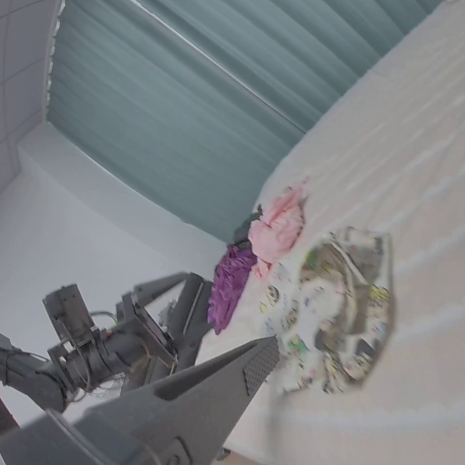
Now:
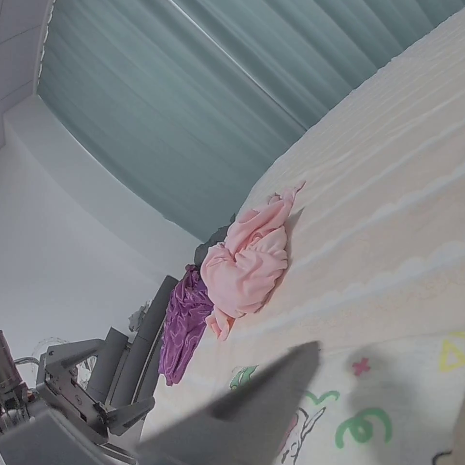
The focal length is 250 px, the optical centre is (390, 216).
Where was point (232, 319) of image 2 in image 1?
[270, 264]
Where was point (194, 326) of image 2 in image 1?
[237, 284]
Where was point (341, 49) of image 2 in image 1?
[326, 61]
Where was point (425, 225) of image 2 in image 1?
[363, 189]
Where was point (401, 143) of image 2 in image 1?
[361, 149]
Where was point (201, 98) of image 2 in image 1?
[209, 113]
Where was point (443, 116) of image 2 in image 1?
[381, 132]
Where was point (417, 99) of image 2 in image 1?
[373, 117]
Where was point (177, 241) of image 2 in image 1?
[197, 240]
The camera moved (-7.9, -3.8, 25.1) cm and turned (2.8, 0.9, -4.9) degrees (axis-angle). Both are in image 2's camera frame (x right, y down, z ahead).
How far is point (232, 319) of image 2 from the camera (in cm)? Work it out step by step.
In image 1: (270, 264)
Lens distortion: too large to triangulate
Estimated depth ≈ 34.7 cm
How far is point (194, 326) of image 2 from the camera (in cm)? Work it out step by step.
In image 1: (237, 284)
Lens distortion: too large to triangulate
Estimated depth ≈ 45.2 cm
